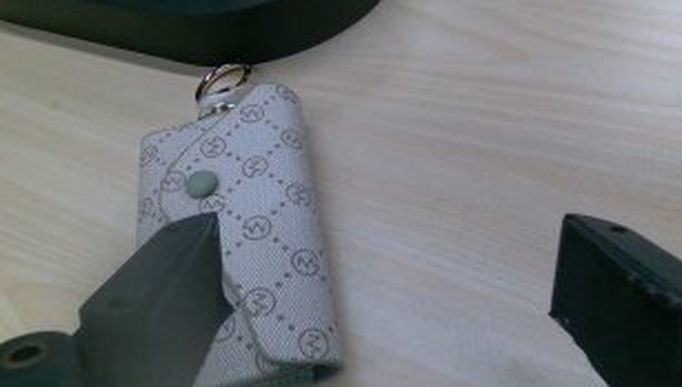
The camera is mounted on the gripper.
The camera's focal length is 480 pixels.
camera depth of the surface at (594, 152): 16.7 cm
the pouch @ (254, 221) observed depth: 14.6 cm
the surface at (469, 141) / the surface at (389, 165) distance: 3.1 cm
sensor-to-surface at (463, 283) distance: 15.0 cm
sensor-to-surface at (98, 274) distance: 17.9 cm
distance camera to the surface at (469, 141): 18.0 cm
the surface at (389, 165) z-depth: 18.1 cm
